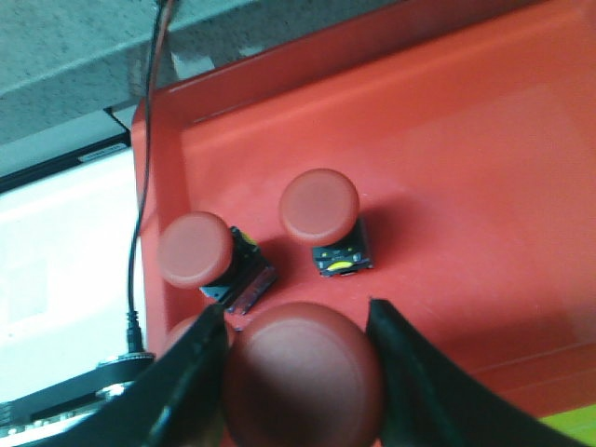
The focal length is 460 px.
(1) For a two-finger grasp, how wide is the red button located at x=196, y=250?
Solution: 37 millimeters
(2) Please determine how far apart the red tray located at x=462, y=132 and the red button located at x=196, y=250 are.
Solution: 180 millimeters
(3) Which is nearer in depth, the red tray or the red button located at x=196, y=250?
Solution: the red button
